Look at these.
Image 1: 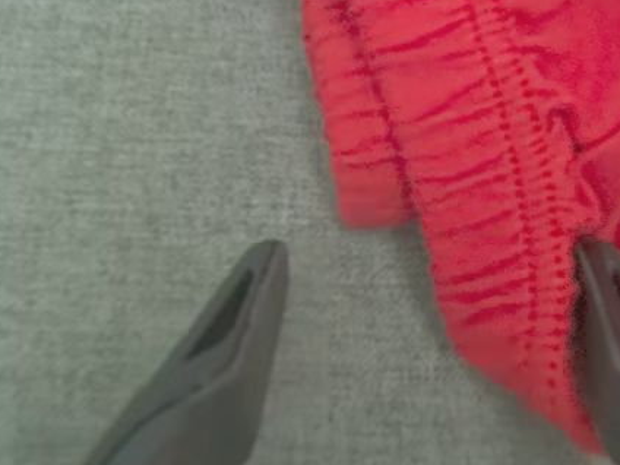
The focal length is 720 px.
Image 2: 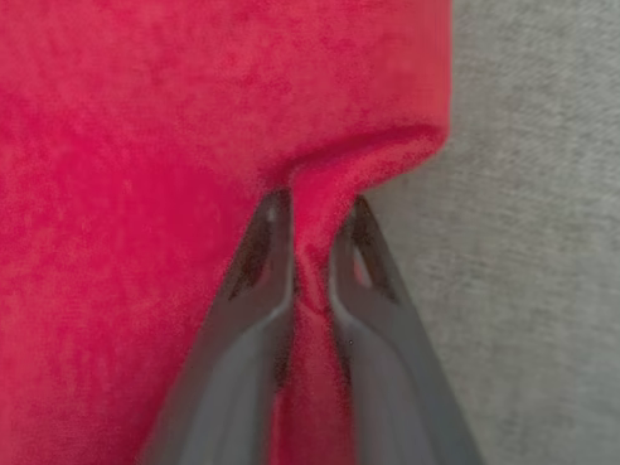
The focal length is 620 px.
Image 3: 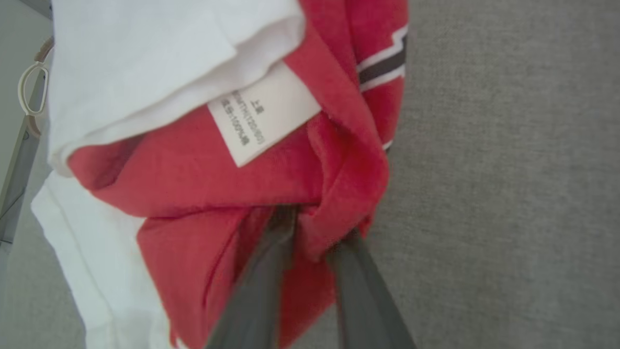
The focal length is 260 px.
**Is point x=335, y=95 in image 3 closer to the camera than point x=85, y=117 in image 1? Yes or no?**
yes

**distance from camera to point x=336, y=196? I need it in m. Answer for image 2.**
0.09 m

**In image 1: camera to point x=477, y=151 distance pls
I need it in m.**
0.09 m

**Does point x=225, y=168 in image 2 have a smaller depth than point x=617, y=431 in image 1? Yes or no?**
no

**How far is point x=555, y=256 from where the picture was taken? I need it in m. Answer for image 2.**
0.10 m

